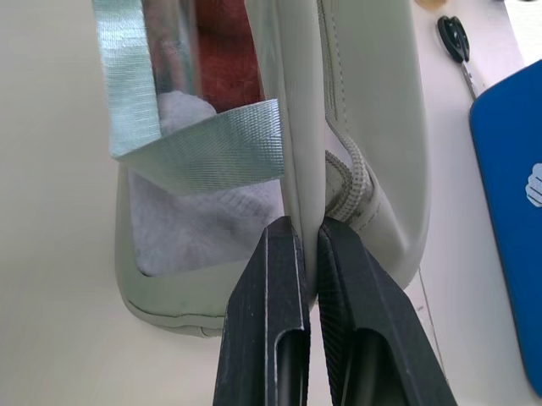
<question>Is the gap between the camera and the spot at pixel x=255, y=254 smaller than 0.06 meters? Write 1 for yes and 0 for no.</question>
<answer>0</answer>
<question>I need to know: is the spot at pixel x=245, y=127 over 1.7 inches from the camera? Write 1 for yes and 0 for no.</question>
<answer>1</answer>
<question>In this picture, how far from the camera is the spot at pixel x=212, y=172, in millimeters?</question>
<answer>108</answer>
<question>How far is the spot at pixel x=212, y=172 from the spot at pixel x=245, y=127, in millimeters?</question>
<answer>24</answer>
